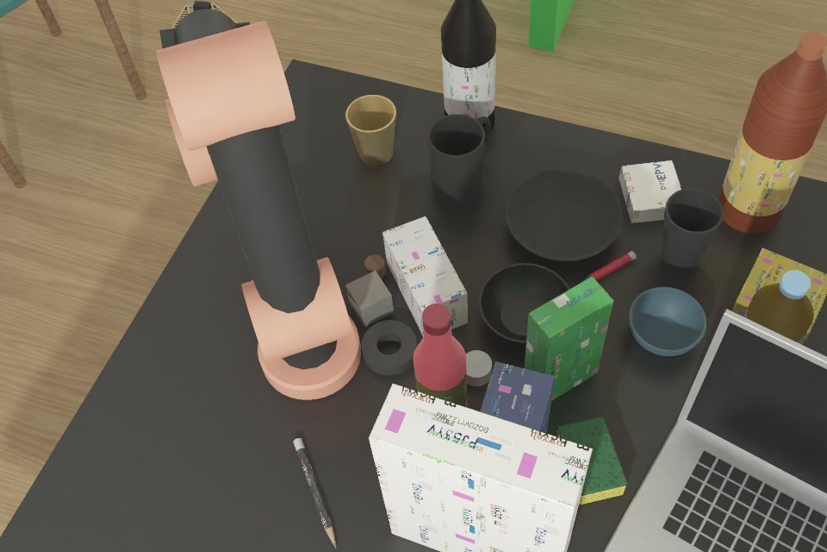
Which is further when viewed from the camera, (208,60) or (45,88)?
(45,88)

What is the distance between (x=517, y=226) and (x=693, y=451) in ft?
1.268

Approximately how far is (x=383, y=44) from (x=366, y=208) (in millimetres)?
1260

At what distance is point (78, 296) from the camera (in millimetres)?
2130

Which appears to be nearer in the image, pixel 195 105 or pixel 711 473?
pixel 195 105

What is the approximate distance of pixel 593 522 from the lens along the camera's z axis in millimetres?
1097

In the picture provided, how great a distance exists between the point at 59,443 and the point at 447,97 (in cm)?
71.0

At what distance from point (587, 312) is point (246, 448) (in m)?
0.454

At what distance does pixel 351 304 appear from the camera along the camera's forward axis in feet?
4.158

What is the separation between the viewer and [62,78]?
2.521 m

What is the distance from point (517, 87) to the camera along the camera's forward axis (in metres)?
2.403

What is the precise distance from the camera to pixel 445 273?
3.969ft

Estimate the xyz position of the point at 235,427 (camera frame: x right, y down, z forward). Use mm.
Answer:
(-224, 191, 1191)

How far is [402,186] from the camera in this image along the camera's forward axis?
1.388 m

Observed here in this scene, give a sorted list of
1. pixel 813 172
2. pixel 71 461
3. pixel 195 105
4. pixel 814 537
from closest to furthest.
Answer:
pixel 195 105
pixel 814 537
pixel 71 461
pixel 813 172

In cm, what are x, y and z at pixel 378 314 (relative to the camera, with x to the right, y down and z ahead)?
(-4.6, 5.1, 125.3)

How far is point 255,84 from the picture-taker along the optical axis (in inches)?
34.87
